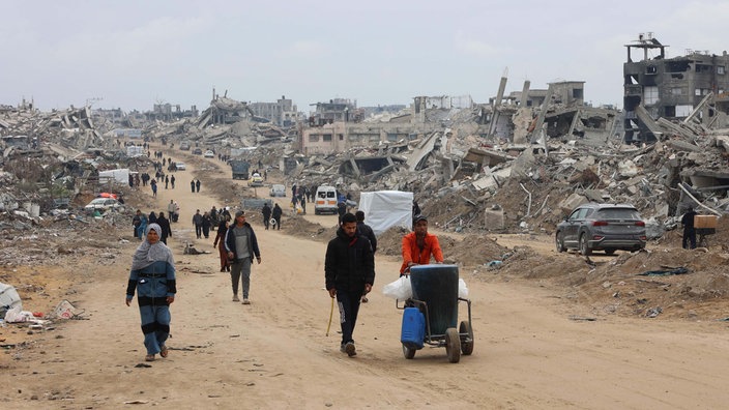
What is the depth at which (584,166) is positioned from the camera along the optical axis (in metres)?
44.5

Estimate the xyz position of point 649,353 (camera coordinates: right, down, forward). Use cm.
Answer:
(319, 166, 1079)

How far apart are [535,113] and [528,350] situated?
64.8 m

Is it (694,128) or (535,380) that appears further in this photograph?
(694,128)

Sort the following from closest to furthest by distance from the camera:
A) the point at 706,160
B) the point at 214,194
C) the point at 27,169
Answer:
1. the point at 706,160
2. the point at 27,169
3. the point at 214,194

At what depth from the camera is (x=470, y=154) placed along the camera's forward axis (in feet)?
177

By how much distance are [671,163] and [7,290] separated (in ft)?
75.4

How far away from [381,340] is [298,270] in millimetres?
13123

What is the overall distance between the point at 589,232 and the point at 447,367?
48.9 ft

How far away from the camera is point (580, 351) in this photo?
439 inches

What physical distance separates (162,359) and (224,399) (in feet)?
8.56

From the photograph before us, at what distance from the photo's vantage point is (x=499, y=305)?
55.8 feet

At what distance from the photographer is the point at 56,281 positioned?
76.7ft

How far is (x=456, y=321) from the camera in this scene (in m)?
10.9

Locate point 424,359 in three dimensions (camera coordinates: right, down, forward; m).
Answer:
(0.68, 1.77, 11.04)

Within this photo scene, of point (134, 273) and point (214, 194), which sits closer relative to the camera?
point (134, 273)

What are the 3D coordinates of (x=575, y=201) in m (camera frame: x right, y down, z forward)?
(8.20, -0.14, 37.56)

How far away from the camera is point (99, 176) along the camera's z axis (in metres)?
73.8

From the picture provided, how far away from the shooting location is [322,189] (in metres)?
60.7

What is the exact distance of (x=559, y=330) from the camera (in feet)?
44.1

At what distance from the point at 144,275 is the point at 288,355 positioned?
1.89 metres

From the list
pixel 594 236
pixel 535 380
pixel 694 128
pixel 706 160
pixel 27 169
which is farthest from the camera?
pixel 27 169

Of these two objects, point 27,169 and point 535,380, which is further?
point 27,169
